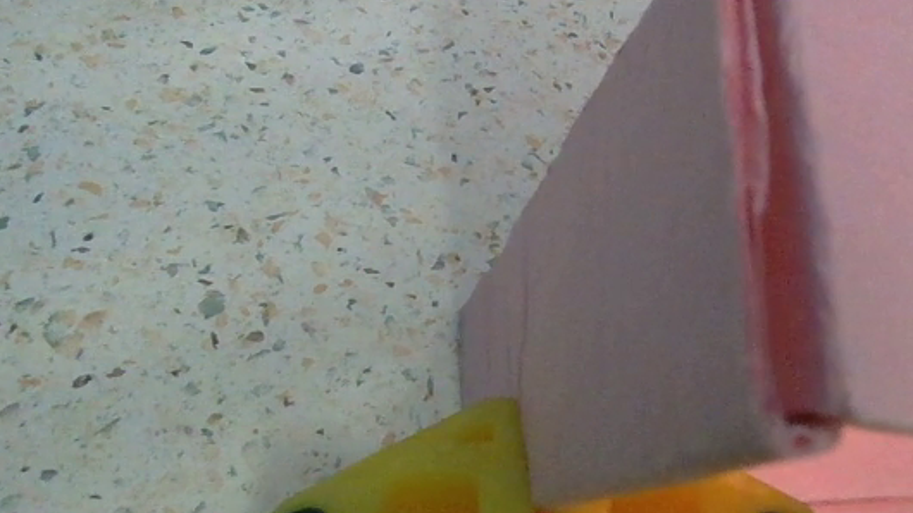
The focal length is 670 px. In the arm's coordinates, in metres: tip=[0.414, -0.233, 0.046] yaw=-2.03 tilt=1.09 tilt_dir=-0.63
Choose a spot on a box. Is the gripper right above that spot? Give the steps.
Box: pixel (875, 214)
Going straight down, the gripper lands at: (539, 439)
Gap right in the image ≈ -0.002 m
Gap up in the image ≈ -0.003 m
Image right, in the arm's axes = (cos(yaw), sin(yaw)) = (cos(-2.03), sin(-2.03)) = (-0.443, -0.896)
Image up, in the arm's axes = (-sin(yaw), cos(yaw)) = (0.896, -0.443)
Move = gap right * image right + gap up * image up = -0.002 * (-0.443, -0.896) + (-0.003) * (0.896, -0.443) = (-0.002, 0.003) m
Goal = tip + move = (0.414, -0.233) + (-0.002, 0.003) = (0.412, -0.230) m
Length of the move = sqrt((-0.002)^2 + 0.003^2) = 0.004 m
Lined up (within 0.02 m)? 0.004 < 0.02, so yes
